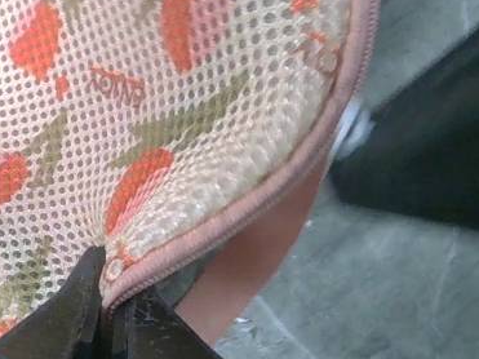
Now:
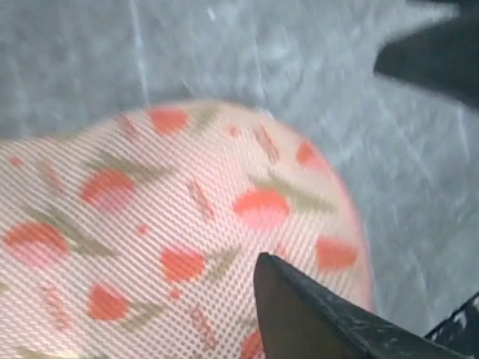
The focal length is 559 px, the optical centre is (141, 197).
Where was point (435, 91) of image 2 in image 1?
moved
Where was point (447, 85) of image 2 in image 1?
moved
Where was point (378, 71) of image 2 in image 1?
moved
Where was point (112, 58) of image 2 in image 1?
out of view
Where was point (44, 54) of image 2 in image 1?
out of view
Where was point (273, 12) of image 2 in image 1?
out of view
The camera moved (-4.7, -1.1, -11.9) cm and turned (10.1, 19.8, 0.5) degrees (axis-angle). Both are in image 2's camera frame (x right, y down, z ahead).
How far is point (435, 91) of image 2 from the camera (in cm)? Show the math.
Same point in image 1: it moved, so can't triangulate
Depth: about 20.7 cm
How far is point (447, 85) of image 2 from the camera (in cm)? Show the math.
Same point in image 1: it moved, so can't triangulate
Depth: about 20.3 cm
